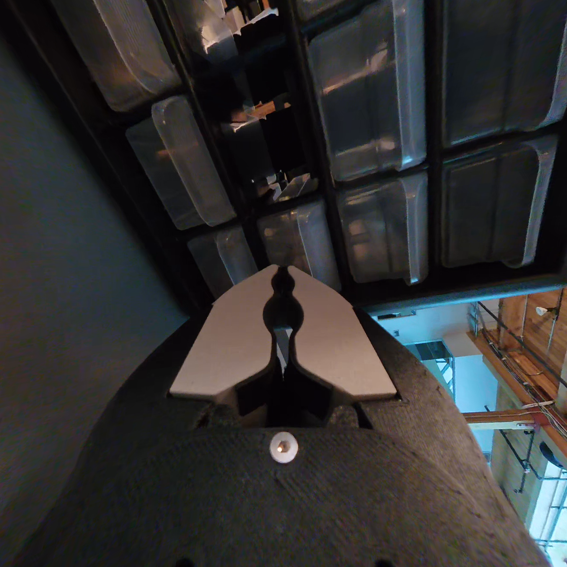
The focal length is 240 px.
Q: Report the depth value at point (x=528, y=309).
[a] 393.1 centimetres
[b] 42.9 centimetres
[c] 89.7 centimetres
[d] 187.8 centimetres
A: a
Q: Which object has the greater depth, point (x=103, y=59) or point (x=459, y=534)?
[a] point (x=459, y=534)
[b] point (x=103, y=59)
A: b
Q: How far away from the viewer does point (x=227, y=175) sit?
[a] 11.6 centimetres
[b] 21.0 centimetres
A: a
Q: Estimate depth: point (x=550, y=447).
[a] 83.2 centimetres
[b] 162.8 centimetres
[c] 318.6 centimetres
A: c
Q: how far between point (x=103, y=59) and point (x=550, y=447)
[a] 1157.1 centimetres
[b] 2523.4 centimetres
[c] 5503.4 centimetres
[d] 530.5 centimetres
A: d
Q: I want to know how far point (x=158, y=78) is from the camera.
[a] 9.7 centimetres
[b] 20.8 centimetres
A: a
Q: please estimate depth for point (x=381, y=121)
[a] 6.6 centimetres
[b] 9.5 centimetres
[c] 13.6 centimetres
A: b
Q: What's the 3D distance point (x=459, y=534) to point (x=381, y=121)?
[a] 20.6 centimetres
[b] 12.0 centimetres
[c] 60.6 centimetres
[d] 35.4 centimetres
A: b
